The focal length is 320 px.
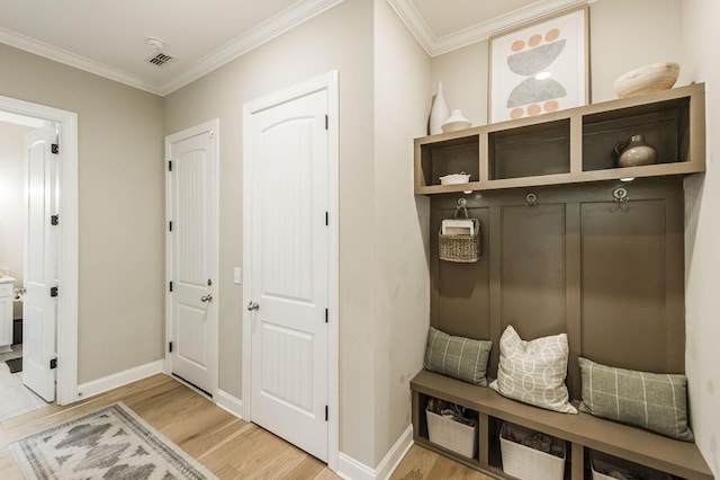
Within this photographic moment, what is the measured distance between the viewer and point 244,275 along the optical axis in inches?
92.7

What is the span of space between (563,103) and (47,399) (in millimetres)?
4429

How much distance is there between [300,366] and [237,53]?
2326mm

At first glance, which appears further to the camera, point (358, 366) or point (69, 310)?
point (69, 310)

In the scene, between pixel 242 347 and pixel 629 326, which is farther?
pixel 242 347

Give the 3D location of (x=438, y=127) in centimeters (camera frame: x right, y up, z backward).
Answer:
(55, 78, -222)

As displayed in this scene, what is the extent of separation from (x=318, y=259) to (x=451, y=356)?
3.68 ft

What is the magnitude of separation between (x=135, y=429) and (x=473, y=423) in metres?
2.32

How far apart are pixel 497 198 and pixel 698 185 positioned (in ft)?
3.04

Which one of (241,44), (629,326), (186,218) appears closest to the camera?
(629,326)

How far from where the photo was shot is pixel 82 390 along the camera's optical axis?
2.69 m

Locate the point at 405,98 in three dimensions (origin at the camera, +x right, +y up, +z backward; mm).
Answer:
(294, 910, -2049)

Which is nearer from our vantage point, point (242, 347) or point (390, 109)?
point (390, 109)

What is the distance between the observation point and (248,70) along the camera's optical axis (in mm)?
2357

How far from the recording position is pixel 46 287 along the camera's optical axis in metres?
2.69

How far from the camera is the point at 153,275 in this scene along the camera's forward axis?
10.3 ft

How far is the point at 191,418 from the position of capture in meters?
2.41

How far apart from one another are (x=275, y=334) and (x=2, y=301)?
3.85 m

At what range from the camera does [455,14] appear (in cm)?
205

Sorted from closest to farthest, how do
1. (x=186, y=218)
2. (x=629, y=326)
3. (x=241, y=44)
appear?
(x=629, y=326) → (x=241, y=44) → (x=186, y=218)

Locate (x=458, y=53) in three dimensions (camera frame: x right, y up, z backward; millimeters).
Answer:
(715, 1353, -2309)

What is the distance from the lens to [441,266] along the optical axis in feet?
7.84

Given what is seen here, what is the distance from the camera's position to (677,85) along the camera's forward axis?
1.67 meters
